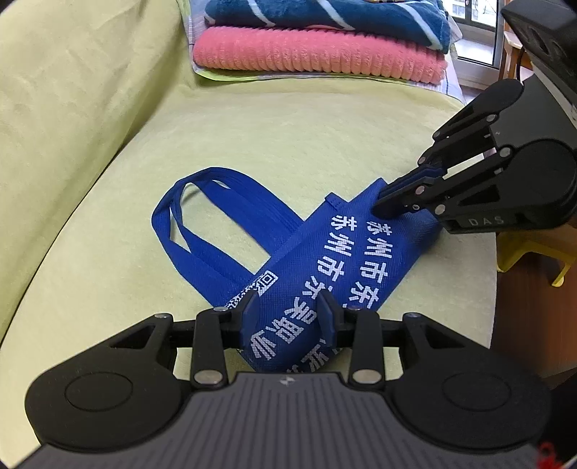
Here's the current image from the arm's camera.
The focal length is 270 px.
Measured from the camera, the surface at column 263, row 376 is 64 millimeters away.
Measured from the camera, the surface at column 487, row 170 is 102 millimeters away.
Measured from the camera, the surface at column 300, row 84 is 390 millimeters away.
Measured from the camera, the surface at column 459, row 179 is 118 millimeters away.
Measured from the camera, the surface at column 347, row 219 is 194 millimeters away.
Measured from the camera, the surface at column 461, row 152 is 143 millimeters away.
